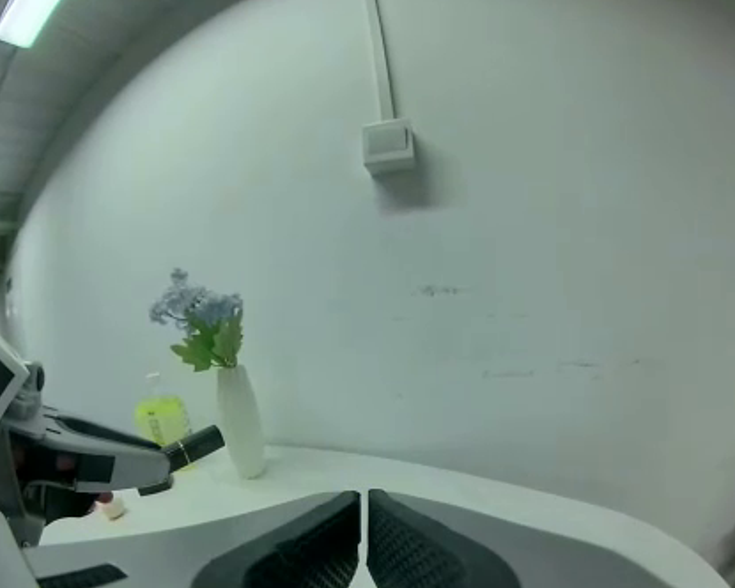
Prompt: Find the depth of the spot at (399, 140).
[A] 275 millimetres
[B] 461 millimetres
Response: [B] 461 millimetres

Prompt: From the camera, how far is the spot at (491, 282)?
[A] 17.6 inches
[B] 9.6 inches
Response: [A] 17.6 inches

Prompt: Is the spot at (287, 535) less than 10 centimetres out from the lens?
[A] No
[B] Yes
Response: [B] Yes

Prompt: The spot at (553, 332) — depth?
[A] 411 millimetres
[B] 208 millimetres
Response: [A] 411 millimetres

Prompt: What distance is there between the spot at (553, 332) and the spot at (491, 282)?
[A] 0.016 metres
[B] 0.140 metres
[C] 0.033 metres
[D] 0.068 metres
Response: [B] 0.140 metres

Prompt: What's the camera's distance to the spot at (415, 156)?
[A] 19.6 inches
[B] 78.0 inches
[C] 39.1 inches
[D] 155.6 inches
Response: [A] 19.6 inches

